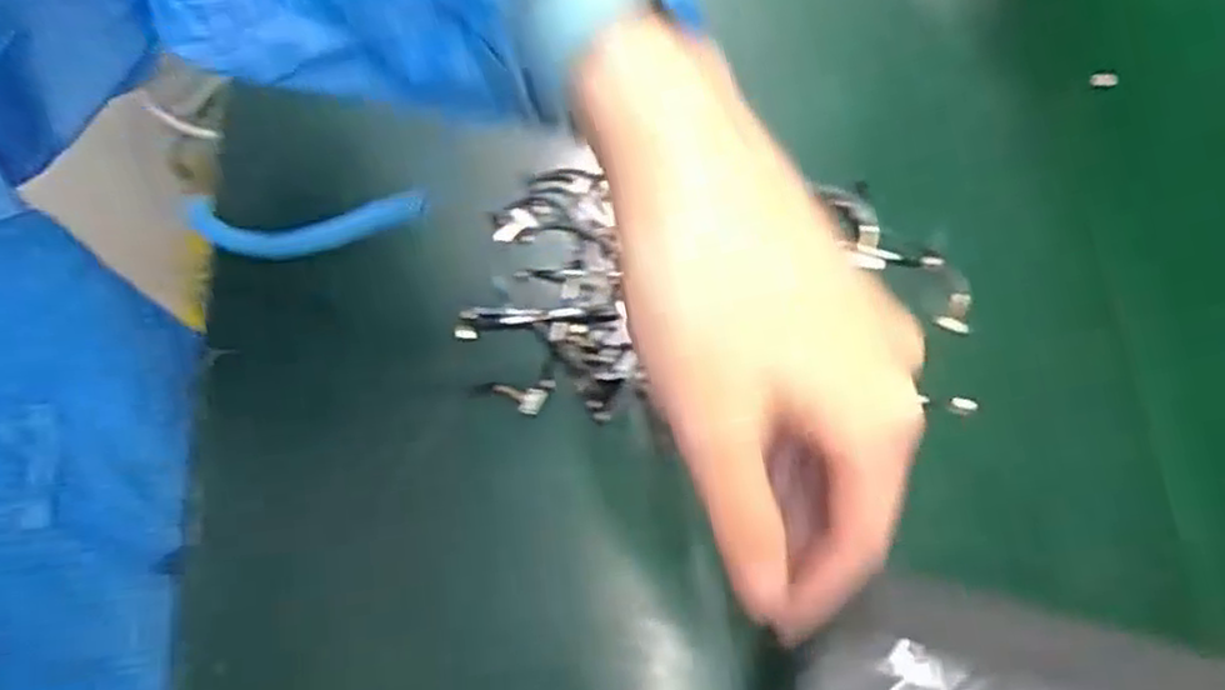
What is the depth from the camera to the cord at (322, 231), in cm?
37.0
